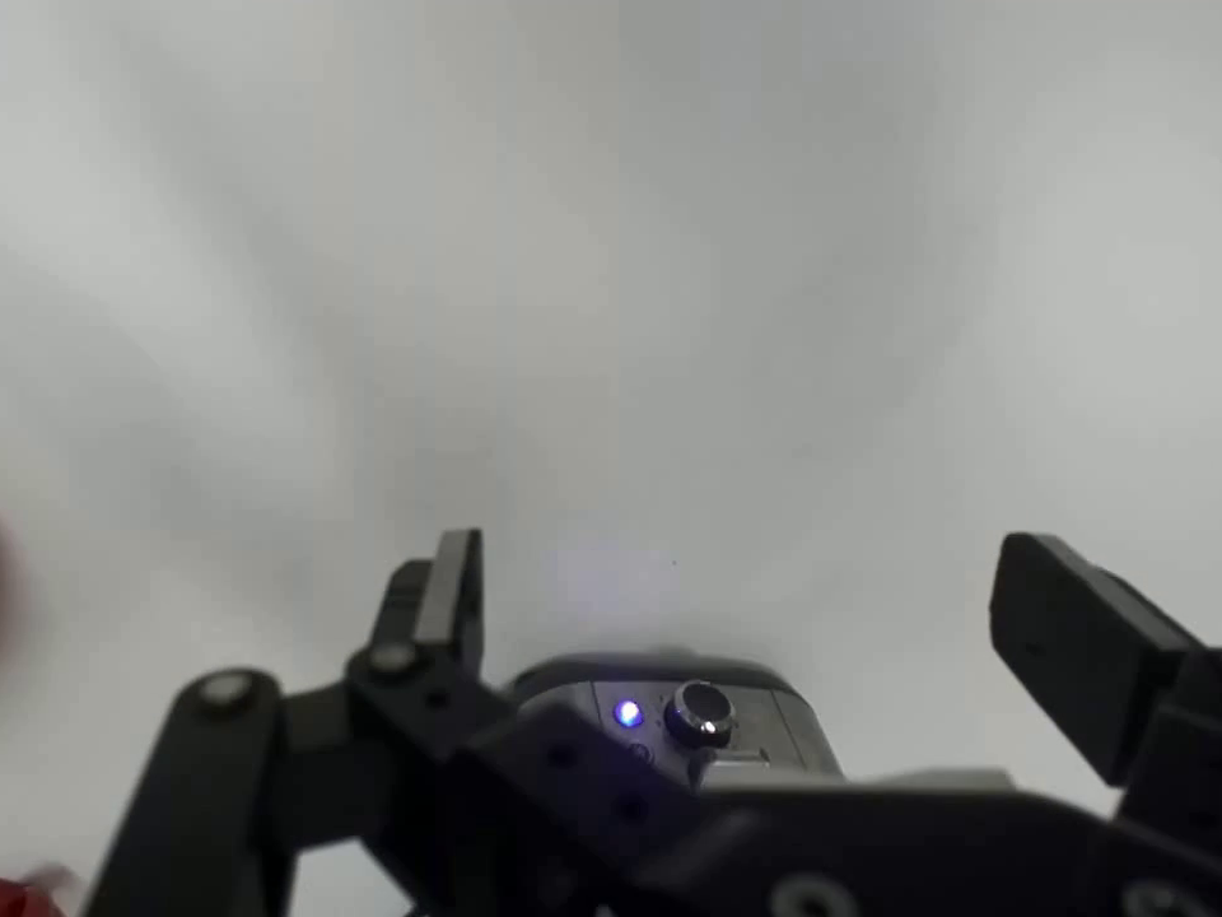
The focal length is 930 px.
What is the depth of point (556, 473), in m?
0.37
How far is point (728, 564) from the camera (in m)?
0.40
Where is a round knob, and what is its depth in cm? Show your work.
Location: (702, 708)
Opposite edges: (666, 713), (733, 713)
Apparent span = 733 - 666 = 67 px
Physical span ~ 2.7 cm
Depth = focal length * physical span / apparent span = 930 * 2.7 / 67 = 37.5 cm
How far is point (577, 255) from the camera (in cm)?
32.9
